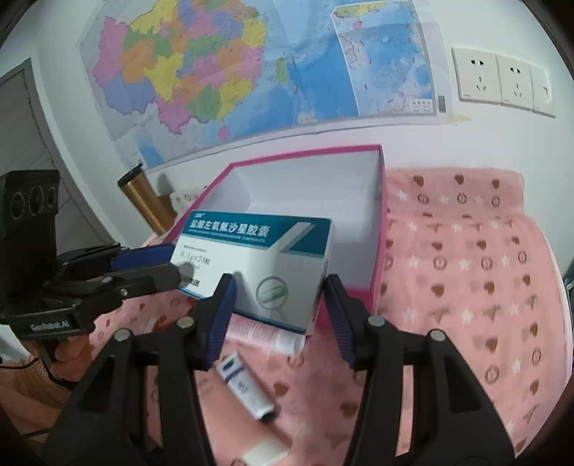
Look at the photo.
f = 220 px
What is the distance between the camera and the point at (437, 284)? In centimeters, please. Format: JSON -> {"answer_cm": 21.6}
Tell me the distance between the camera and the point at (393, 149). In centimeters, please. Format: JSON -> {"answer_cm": 32.3}
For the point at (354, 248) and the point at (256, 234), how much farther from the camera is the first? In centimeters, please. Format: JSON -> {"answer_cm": 17.1}
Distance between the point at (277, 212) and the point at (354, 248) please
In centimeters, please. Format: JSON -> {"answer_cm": 18.4}
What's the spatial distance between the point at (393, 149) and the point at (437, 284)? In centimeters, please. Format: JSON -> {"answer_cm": 22.8}
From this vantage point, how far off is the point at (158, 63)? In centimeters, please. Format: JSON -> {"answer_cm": 34.7}
